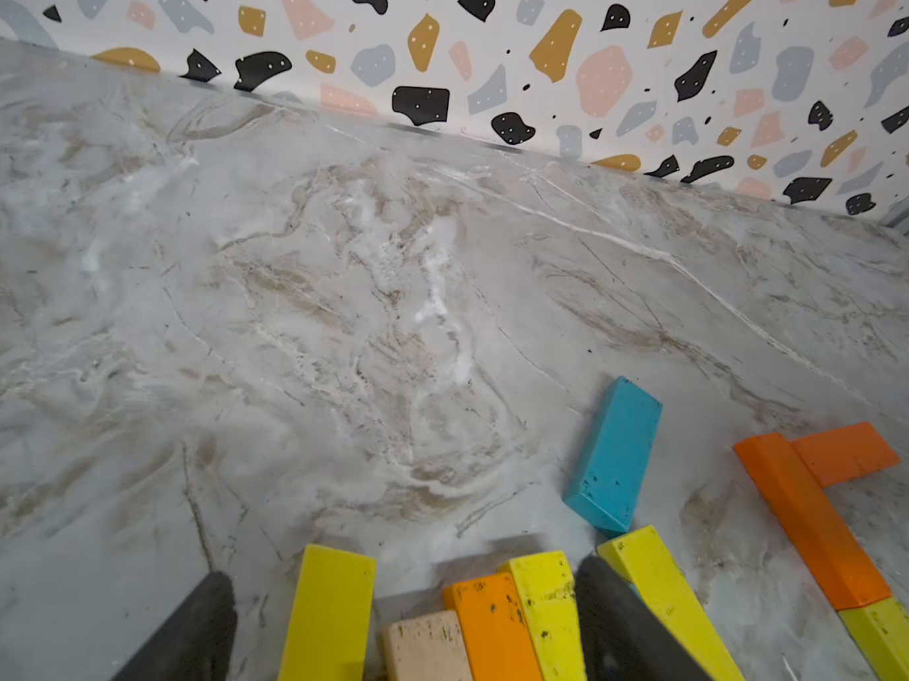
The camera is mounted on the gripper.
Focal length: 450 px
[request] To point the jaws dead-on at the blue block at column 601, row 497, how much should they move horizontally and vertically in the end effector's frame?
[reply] right 10.8 centimeters, then down 8.2 centimeters
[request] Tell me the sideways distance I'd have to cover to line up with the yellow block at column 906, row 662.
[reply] right 25.3 centimeters
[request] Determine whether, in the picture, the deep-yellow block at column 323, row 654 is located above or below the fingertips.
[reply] below
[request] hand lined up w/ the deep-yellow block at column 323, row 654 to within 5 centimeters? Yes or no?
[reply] no
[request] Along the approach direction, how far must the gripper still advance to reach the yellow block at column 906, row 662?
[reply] 6.4 centimeters
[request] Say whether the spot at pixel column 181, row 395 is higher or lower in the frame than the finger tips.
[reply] higher
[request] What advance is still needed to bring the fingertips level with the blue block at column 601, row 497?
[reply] 10.5 centimeters
